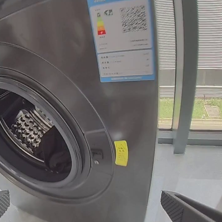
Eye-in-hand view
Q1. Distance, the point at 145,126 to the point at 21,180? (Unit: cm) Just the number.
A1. 44

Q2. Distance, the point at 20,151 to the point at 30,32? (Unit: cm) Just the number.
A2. 41

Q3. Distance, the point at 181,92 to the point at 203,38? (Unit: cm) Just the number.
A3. 28

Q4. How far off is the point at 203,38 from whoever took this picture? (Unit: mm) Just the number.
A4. 679

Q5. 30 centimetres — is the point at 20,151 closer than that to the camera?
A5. No.

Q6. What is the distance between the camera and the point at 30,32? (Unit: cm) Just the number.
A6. 19

